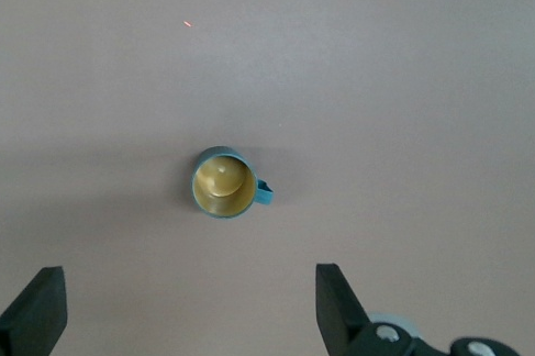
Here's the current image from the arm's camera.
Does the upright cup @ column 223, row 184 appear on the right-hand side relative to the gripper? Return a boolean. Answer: True
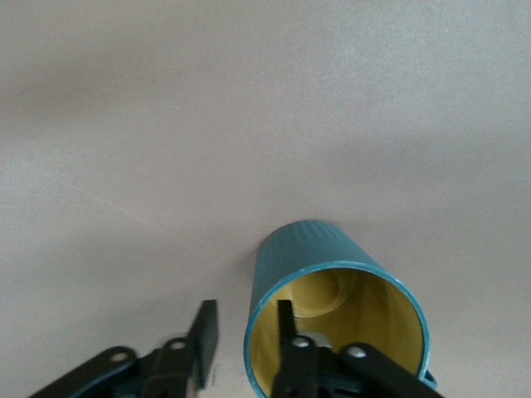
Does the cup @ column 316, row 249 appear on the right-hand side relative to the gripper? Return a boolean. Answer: True
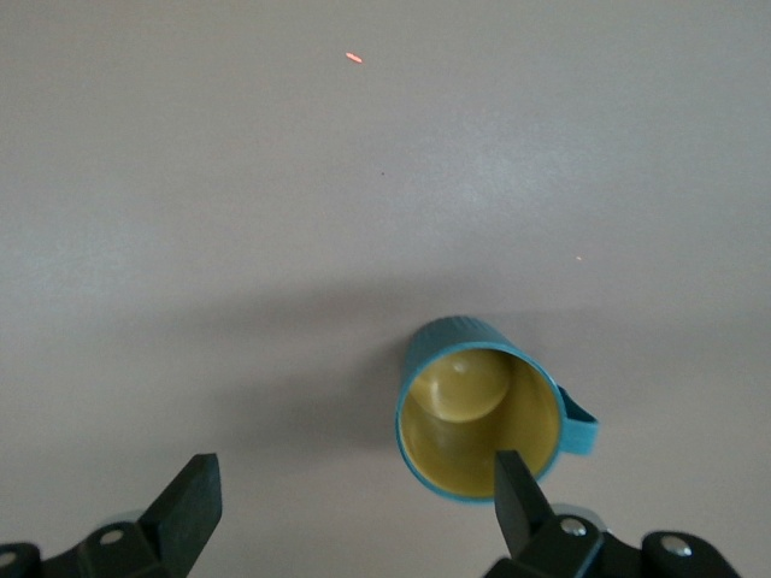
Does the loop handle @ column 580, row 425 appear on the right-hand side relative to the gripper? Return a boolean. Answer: True
